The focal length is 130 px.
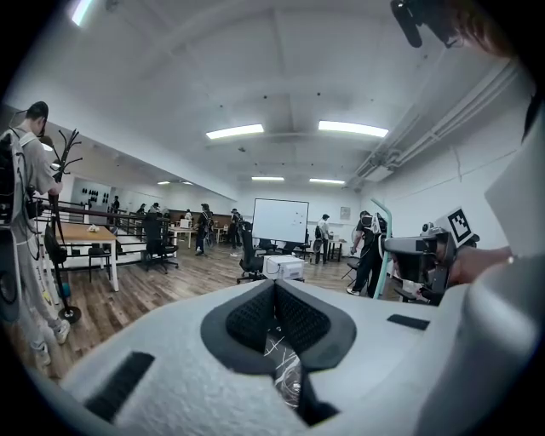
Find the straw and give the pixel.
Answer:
(388,230)

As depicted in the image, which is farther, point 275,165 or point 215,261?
point 275,165

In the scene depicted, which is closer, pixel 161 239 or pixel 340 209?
pixel 161 239

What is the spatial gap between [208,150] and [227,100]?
2.105 metres

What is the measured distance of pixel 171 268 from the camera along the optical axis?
2.193 meters

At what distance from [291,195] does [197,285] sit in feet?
14.803

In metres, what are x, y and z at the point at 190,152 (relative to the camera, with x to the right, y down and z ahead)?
(-2.353, -1.861, 3.094)

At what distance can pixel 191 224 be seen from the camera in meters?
3.833

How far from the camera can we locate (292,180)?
16.977 ft

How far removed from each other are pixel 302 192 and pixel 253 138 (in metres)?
2.917

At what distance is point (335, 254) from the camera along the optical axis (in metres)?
4.780

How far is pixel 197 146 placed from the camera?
3.302 metres

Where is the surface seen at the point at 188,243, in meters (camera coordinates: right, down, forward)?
(-3.119, 1.027, 4.243)

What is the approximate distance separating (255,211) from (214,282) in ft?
5.536

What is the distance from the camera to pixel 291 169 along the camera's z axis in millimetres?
4768

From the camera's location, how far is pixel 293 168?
4734mm

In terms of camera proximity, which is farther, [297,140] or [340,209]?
[340,209]

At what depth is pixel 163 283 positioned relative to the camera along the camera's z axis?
157.1cm
